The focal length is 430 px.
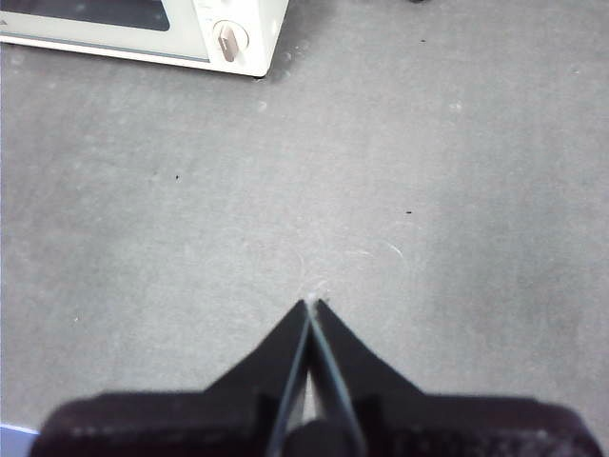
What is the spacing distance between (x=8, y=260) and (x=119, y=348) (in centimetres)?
14.9

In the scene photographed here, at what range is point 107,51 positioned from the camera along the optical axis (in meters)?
0.488

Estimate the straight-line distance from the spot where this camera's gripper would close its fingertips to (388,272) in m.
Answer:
0.290

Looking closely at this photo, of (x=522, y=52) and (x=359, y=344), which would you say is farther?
(x=522, y=52)

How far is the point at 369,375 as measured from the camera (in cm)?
8.5

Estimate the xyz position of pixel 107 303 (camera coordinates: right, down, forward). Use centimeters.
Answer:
(-19.0, 7.1, 40.0)

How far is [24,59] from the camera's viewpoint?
1.722ft

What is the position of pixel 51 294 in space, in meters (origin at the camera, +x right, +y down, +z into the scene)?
(-0.243, 0.063, 0.403)

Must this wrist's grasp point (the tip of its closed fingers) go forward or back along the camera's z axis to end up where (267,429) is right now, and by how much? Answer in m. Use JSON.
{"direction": "back", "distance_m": 0.068}

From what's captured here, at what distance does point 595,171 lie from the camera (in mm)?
460

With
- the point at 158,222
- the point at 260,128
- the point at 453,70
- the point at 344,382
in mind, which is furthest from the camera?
the point at 453,70

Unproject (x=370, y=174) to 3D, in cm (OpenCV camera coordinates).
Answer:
(6.3, -5.6, 46.0)

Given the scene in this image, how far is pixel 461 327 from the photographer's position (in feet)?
1.285

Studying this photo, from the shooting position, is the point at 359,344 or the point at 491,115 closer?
the point at 359,344

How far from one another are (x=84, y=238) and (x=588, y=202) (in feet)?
1.680

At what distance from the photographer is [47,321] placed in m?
0.393

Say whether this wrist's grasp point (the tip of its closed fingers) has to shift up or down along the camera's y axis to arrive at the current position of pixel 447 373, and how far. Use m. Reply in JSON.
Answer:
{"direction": "down", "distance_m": 0.102}

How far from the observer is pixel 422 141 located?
47.7cm

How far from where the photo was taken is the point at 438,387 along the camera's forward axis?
0.370 metres

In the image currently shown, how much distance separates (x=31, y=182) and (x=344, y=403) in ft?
1.598

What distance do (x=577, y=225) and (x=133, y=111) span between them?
49.1 centimetres

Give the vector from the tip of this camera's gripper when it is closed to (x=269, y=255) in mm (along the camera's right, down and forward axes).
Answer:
(-42, 2, 287)

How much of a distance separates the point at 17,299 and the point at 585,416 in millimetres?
514

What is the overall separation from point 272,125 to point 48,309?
0.951ft

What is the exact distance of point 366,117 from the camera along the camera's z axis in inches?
19.32

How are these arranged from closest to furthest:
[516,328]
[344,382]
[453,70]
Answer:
[344,382]
[516,328]
[453,70]

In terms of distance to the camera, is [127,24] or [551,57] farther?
[551,57]
